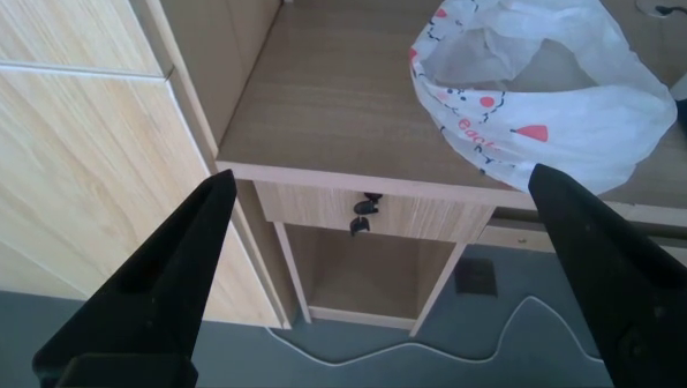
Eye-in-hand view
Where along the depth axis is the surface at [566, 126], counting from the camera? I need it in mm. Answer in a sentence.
Relative to the camera, the surface at [566, 126] sits at a depth of 312 millimetres.
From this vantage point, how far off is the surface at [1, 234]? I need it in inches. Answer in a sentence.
The distance from the camera to the surface at [1, 234] is 25.8 inches.
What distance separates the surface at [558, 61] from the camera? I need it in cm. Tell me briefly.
The surface at [558, 61] sits 50.9 centimetres from the camera.
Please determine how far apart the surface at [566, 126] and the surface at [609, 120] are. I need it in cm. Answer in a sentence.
The vector from the surface at [566, 126] to the surface at [609, 120] has a length of 3.5 centimetres.
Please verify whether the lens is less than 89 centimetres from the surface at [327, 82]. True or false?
true
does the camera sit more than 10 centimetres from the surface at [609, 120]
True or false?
true
